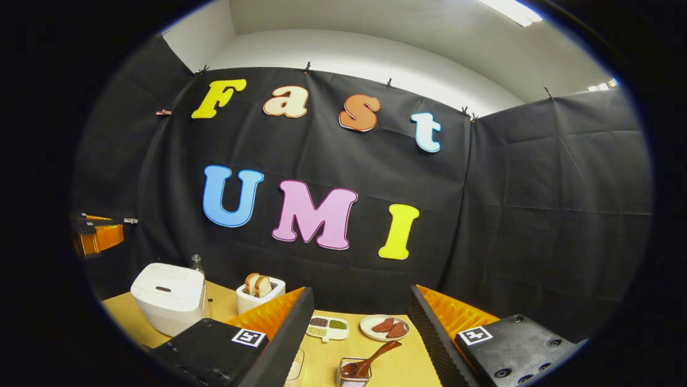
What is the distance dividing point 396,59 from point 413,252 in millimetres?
1665

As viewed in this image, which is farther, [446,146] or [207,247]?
[446,146]

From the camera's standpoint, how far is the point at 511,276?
545 mm

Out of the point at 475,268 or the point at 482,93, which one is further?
the point at 482,93

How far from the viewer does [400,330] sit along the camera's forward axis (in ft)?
1.784

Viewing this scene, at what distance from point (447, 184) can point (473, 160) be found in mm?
296

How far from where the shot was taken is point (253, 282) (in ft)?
1.781

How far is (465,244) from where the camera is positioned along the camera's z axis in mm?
878

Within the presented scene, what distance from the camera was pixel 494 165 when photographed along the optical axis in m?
0.853

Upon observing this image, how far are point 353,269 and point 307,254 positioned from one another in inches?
8.94

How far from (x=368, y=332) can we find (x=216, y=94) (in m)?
1.461

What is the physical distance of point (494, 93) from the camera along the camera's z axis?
1328 mm

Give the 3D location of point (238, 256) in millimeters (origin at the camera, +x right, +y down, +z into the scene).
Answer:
(-512, 331, 805)

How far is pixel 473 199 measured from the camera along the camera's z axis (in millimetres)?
927

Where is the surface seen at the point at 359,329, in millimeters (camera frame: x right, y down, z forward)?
(46, 580, 577)

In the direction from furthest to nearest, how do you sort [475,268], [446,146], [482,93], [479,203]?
[482,93]
[446,146]
[479,203]
[475,268]

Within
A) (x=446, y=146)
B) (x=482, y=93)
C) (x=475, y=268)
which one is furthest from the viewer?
(x=482, y=93)

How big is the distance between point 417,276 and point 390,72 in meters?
1.551

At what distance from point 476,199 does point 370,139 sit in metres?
0.691

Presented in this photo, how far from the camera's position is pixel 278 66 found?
939mm

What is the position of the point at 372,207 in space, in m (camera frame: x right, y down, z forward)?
(0.132, 0.072, 0.903)

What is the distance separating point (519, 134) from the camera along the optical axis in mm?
696

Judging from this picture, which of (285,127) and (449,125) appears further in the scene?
(449,125)
